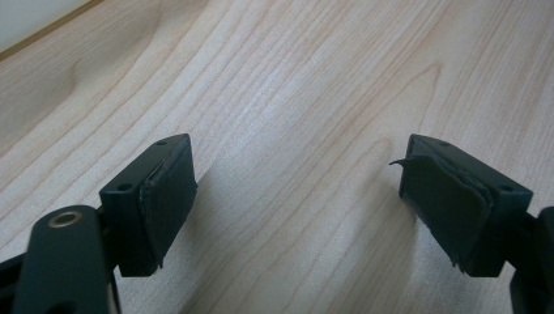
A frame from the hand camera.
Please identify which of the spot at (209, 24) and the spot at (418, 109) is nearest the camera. The spot at (418, 109).
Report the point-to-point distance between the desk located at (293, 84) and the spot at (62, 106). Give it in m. 0.098m.
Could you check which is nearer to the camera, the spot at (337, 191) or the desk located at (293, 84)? The spot at (337, 191).
